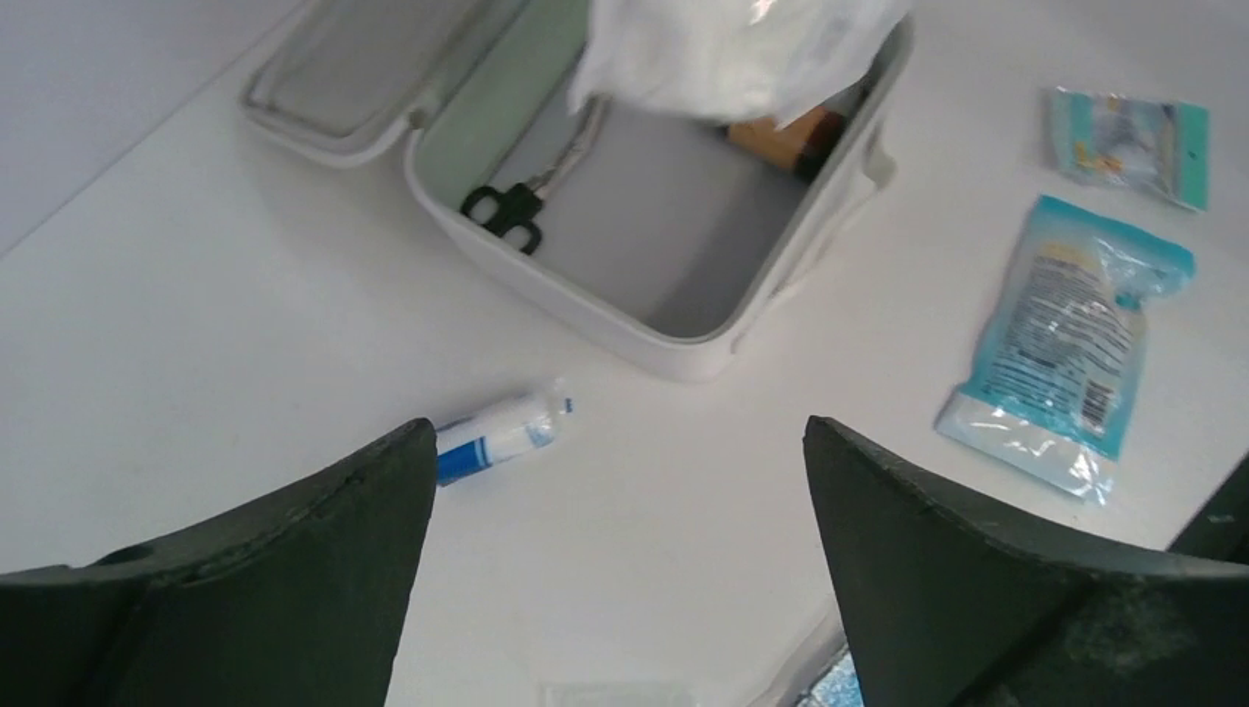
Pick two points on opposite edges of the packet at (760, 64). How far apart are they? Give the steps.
Actual size: about 10.0 cm
Edge pixels: (579, 64), (871, 64)
Size in the image = 871 - 579 = 292 px
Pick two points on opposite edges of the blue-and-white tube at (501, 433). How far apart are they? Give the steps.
Actual size: about 3.5 cm
Edge pixels: (490, 405), (511, 458)
Size in the image = sqrt((511 - 490)^2 + (458 - 405)^2) = 57 px
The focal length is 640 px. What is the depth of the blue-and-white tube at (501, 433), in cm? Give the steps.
Depth = focal length * actual size / size in the image = 640 * 3.5 / 57 = 39.3 cm
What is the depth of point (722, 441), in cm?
39.0
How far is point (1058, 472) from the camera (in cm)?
35.9
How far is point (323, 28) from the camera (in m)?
0.453
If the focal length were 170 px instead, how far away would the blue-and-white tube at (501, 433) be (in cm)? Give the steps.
Depth = focal length * actual size / size in the image = 170 * 3.5 / 57 = 10.4 cm
